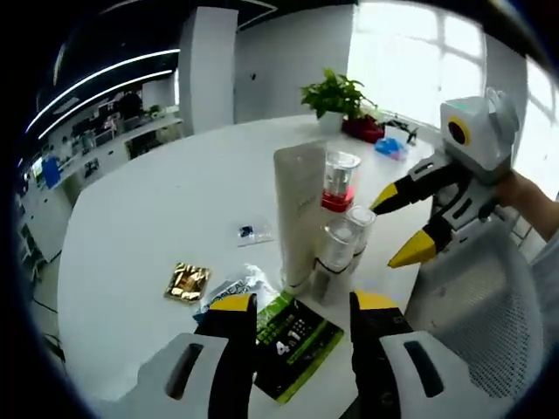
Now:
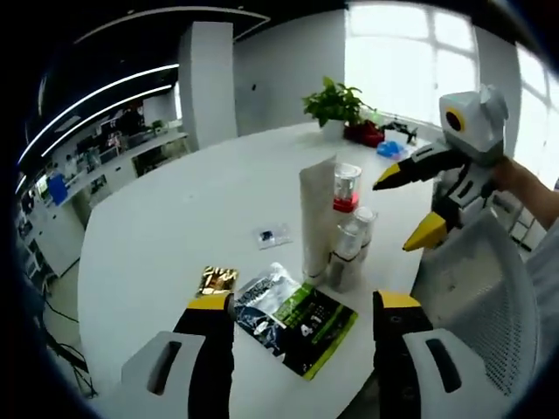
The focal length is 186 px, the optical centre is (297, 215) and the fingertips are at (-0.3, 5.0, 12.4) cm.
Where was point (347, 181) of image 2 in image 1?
[341, 171]
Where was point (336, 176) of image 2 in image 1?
[328, 165]
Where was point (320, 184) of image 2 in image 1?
[306, 172]
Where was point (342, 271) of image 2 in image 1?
[328, 283]
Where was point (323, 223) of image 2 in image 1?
[307, 222]
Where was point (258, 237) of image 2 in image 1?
[237, 233]
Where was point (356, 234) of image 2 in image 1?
[348, 241]
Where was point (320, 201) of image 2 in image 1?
[303, 194]
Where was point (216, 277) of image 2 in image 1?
[187, 276]
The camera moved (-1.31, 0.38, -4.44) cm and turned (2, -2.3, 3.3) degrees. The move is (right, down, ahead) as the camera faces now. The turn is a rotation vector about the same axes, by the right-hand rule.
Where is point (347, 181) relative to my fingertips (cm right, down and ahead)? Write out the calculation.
Same point in image 1: (341, 171)
Lens distortion: small
Corrected for the turn = (341, 171) rotated by (-2, 2.3, -3.3) degrees = (346, 175)
Shift in y = 175 - 181 = -6 px, too small to triangulate
Estimated depth ~ 20.4 cm
Right of the camera ~ 5.7 cm
Down from the camera ~ -3.9 cm
From the fingertips = (right, down, depth) - fingertips = (5.7, -3.9, 20.4) - (-0.3, 5.0, 12.4) = (6.0, -8.9, 8.0) cm
Would the fingertips close on that exact spot? no
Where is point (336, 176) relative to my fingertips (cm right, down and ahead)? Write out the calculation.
Same point in image 1: (328, 165)
Lens distortion: small
Corrected for the turn = (328, 165) rotated by (-2, 2.3, -3.3) degrees = (333, 170)
Shift in y = 170 - 176 = -6 px, too small to triangulate
Estimated depth ~ 20.2 cm
Right of the camera ~ 4.4 cm
Down from the camera ~ -4.3 cm
From the fingertips = (right, down, depth) - fingertips = (4.4, -4.3, 20.2) - (-0.3, 5.0, 12.4) = (4.7, -9.3, 7.8) cm
Would the fingertips close on that exact spot? no
